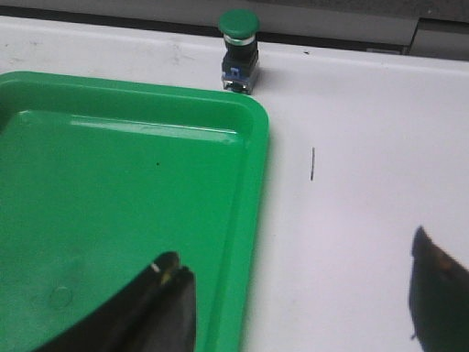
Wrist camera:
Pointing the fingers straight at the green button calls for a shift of 52 mm left and 40 mm up.
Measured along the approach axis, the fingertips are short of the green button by 333 mm.
